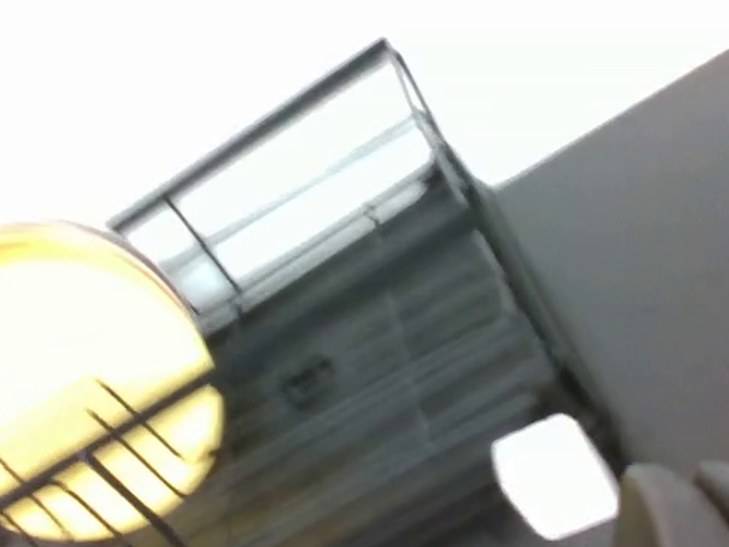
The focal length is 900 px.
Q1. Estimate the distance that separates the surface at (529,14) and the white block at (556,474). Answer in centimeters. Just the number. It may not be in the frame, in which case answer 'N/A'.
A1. 37.0

